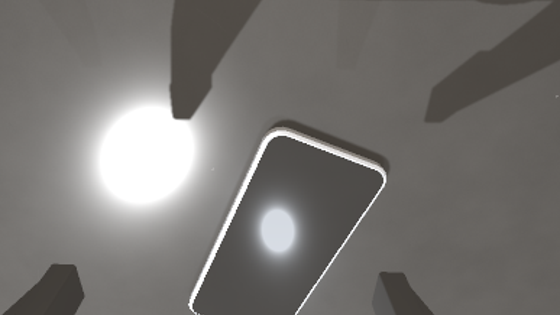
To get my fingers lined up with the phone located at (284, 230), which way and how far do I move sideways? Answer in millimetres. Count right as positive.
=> 27
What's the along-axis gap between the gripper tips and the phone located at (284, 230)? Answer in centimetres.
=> 7.1
